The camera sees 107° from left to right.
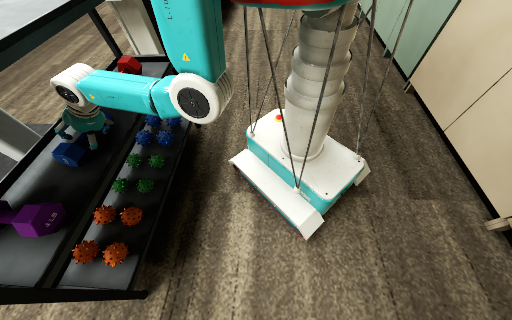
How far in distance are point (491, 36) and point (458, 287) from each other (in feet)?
3.217

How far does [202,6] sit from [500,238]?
127.3 cm

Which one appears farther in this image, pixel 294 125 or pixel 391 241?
pixel 391 241

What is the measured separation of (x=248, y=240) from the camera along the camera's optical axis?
81.0cm

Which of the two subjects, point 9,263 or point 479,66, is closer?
point 9,263

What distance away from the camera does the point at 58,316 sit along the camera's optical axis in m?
0.694

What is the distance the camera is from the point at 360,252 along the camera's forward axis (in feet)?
2.504

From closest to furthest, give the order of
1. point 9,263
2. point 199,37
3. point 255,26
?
1. point 199,37
2. point 9,263
3. point 255,26

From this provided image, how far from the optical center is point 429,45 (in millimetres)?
1083

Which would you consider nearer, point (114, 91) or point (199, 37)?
point (199, 37)

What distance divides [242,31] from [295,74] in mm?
1859

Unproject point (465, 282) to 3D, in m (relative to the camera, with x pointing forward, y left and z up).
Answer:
(0.691, -0.754, -0.441)

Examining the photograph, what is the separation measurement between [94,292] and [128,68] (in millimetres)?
754

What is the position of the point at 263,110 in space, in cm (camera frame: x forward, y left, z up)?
(127.2, -5.0, 32.8)

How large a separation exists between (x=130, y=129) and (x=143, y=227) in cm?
38.3

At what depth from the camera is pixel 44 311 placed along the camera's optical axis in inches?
27.74

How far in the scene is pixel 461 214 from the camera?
0.827 metres

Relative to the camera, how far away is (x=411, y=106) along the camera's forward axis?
4.013ft

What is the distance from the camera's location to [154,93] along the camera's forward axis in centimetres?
34.3

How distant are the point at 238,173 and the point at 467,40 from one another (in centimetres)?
121.6

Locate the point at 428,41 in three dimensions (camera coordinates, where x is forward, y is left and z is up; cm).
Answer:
(108.5, -97.5, 67.0)

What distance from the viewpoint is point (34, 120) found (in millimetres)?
1331

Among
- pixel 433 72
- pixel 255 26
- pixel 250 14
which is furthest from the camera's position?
pixel 250 14
